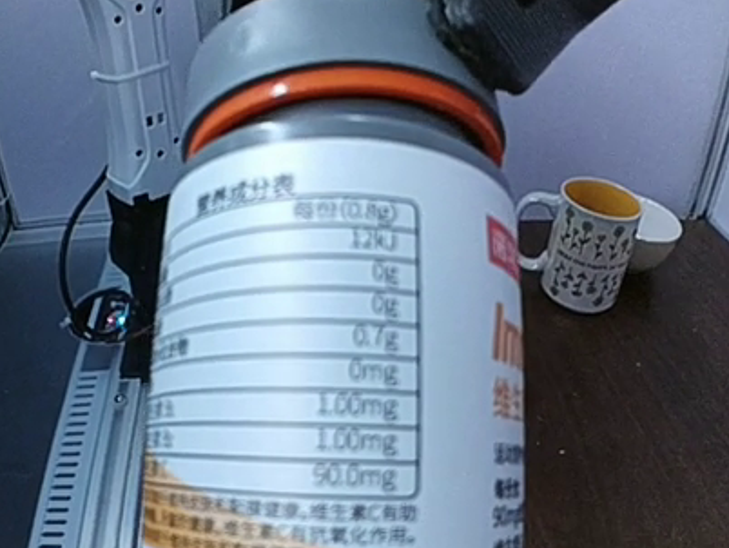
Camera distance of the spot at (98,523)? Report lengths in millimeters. Roughly 390 mm from the viewpoint.
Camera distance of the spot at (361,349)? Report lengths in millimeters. Roughly 63 mm from the viewpoint.
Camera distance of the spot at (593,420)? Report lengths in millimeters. Roughly 502 mm from the viewpoint.
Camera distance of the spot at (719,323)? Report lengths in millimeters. Roughly 625 mm from the viewpoint.
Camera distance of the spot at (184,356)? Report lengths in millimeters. Roughly 68 mm from the viewpoint.
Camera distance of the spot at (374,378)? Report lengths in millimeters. Roughly 62 mm from the viewpoint.
